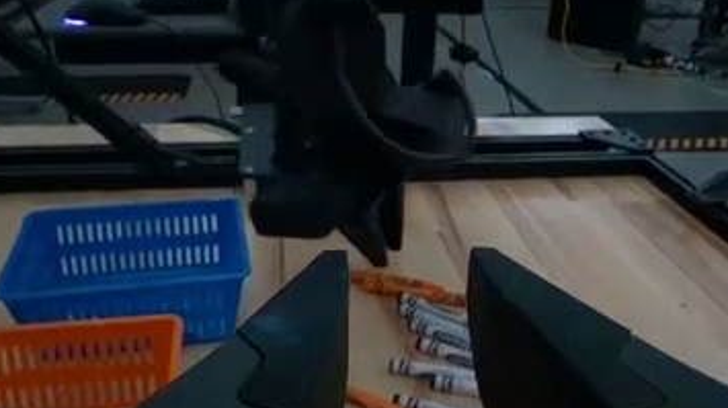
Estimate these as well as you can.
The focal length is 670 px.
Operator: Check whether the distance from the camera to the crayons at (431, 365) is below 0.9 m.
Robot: yes
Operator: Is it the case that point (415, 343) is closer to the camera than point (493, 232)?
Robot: yes
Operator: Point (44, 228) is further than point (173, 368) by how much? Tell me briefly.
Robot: That's about 0.134 m.
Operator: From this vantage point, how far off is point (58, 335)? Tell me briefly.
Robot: Looks like 0.366 m.
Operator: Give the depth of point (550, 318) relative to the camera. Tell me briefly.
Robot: Its depth is about 0.080 m.
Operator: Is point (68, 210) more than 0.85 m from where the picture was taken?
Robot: no
